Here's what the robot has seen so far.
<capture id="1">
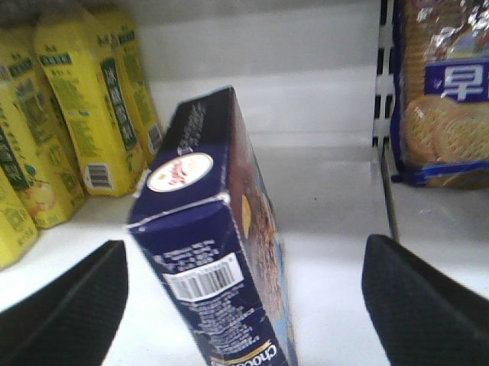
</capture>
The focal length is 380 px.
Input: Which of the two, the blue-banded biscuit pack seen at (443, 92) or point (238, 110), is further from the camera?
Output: The blue-banded biscuit pack seen at (443, 92).
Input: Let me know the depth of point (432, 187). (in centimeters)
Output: 34.0 cm.
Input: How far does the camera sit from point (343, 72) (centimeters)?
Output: 40.6 cm.
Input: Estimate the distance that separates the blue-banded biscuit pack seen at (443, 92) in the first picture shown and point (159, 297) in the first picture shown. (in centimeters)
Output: 27.2 cm.
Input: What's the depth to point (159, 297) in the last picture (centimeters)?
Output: 27.4 cm.
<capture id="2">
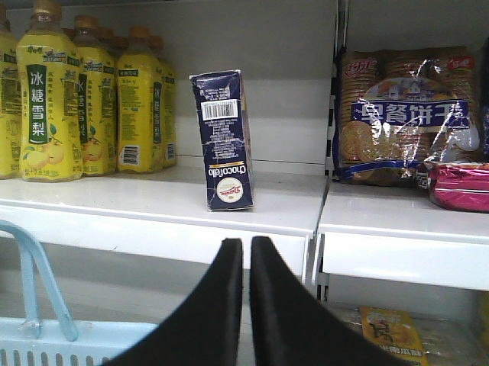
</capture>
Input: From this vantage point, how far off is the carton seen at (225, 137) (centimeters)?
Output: 32.3 cm.
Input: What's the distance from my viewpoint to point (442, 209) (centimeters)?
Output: 34.6 cm.
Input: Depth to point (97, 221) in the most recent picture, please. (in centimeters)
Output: 32.6 cm.
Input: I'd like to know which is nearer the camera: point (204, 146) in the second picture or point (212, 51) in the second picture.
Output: Point (204, 146) in the second picture.
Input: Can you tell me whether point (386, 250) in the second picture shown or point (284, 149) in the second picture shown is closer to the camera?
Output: Point (386, 250) in the second picture shown.
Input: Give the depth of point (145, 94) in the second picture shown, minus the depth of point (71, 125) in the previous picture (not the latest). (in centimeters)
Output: 17.5 cm.
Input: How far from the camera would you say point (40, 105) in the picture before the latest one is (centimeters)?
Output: 34.5 cm.
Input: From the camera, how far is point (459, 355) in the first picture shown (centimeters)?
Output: 7.3 cm.
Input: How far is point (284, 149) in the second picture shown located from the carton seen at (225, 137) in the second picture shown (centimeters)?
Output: 31.4 cm.
